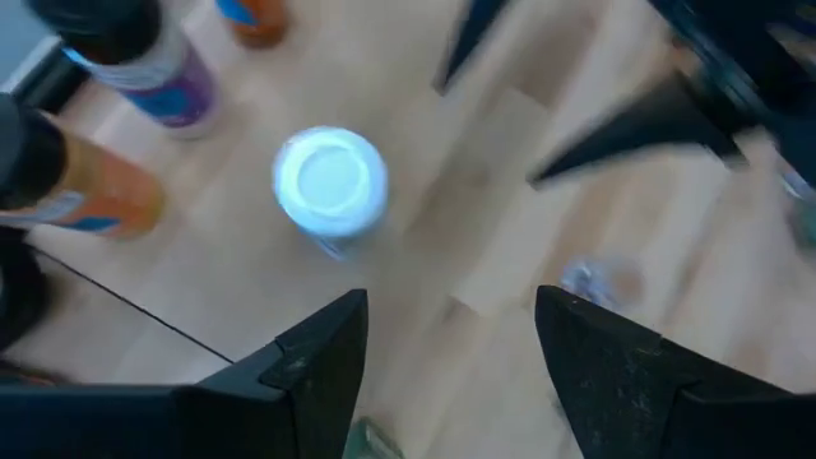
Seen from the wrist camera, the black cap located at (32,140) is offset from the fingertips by 16 centimeters left.
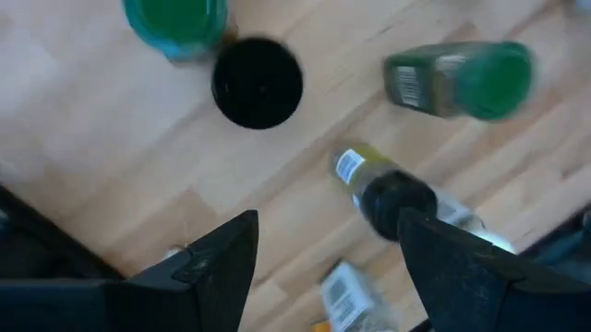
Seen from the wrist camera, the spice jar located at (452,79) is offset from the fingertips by 8 centimeters right.
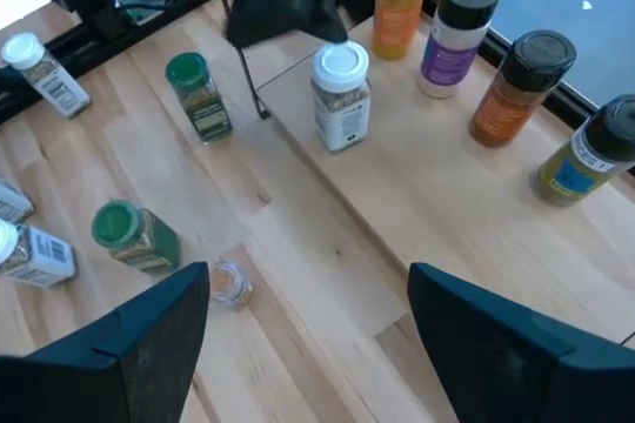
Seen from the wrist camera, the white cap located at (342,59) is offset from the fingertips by 4 centimeters right.
